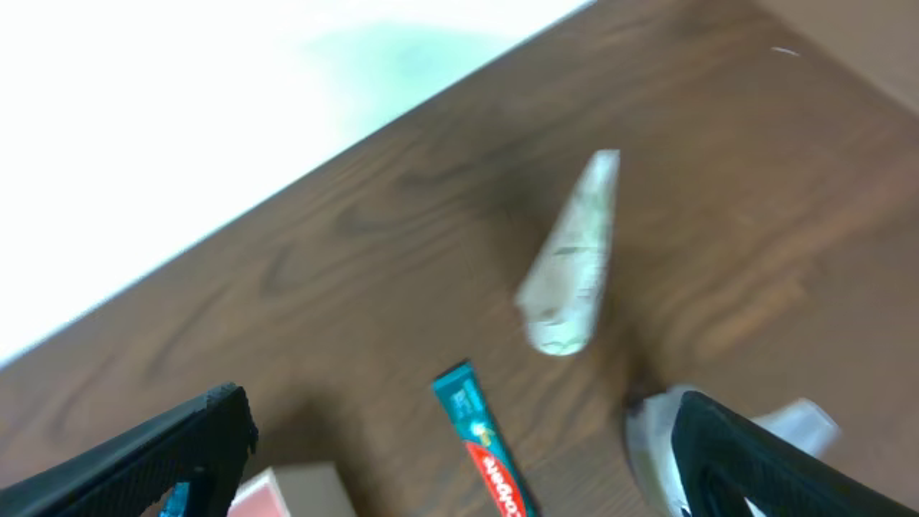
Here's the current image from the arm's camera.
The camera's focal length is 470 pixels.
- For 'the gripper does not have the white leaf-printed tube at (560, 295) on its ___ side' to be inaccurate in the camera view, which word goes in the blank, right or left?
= right
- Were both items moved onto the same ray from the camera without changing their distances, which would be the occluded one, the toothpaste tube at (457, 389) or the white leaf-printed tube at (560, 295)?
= the toothpaste tube
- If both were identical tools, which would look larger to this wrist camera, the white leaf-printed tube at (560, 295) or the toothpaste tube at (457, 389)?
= the white leaf-printed tube
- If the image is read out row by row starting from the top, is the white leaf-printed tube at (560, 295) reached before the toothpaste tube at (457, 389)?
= yes
